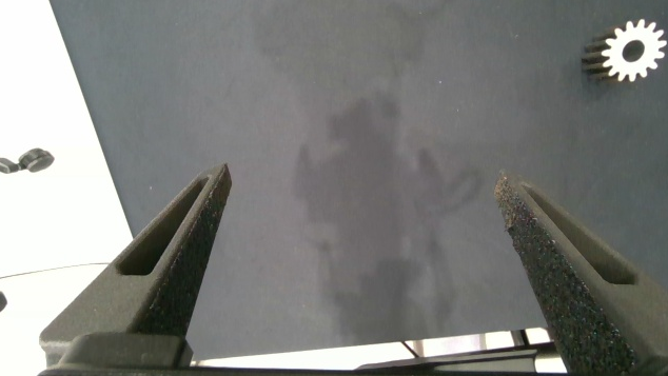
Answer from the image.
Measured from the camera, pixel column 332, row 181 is three hundred eighteen millimetres away.
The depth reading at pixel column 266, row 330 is three hundred sixty-five millimetres.
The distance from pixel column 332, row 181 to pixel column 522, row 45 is one hundred ninety-four millimetres.
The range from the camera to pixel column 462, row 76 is two hundred eighty-five millimetres.
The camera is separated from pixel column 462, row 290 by three hundred thirty-four millimetres.
